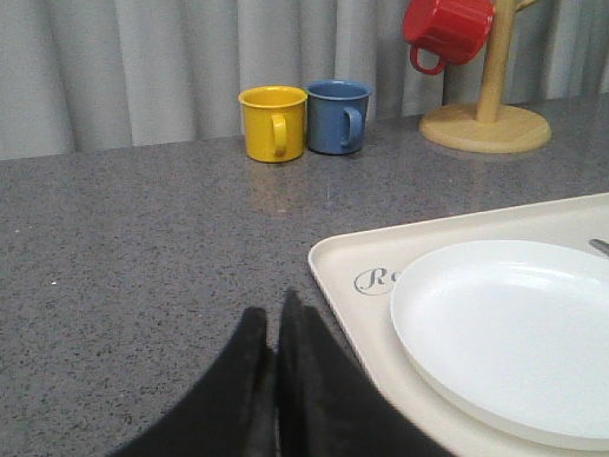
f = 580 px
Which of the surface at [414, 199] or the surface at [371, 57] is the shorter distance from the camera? The surface at [414, 199].
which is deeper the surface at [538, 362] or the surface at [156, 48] The surface at [156, 48].
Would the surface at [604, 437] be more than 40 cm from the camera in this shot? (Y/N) N.
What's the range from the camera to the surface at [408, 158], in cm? 65.2 cm.
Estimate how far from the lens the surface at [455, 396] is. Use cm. 31.5 cm.
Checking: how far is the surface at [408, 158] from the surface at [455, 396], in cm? 37.9 cm.
